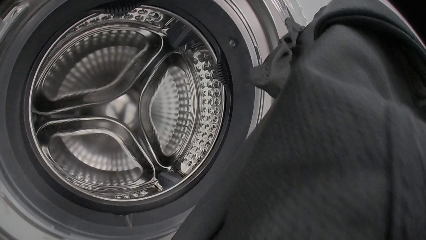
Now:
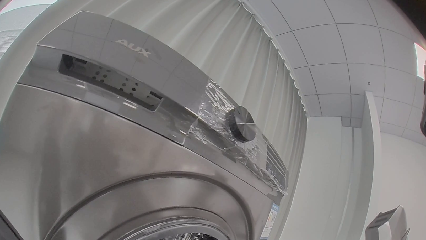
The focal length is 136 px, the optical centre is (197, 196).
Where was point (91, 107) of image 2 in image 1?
out of view
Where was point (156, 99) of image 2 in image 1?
out of view
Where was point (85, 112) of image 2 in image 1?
out of view
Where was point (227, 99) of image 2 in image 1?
out of view
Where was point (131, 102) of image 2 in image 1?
out of view
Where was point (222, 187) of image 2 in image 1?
out of view
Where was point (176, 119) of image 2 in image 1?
out of view
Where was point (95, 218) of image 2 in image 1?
out of view
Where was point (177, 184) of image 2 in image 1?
out of view
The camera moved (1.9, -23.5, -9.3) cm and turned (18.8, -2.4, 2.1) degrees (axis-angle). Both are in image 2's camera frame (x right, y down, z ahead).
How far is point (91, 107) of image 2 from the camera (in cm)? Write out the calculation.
Same point in image 1: out of view, so can't triangulate
Depth by eye ~ 9.4 cm
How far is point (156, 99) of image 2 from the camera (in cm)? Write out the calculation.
Same point in image 1: out of view, so can't triangulate
Depth by eye ~ 12.3 cm
